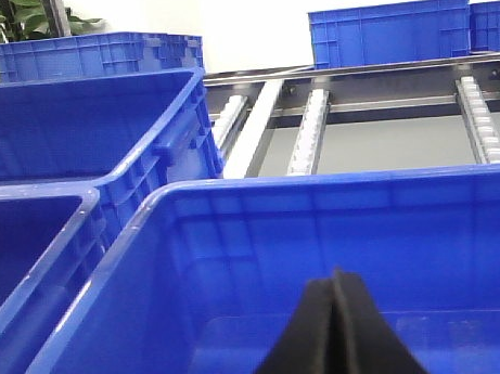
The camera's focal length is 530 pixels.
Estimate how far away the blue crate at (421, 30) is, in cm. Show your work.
Real span ≈ 42.2 cm
Edges: (313, 41), (468, 25)
Span in pixels = √((468 - 313)² + (41 - 25)²) = 156 px
Depth = focal length · real span / span in pixels = 530 · 42.2 / 156 = 143.4 cm
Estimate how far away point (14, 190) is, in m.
0.515
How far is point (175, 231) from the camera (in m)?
0.491
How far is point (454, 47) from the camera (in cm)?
145.7
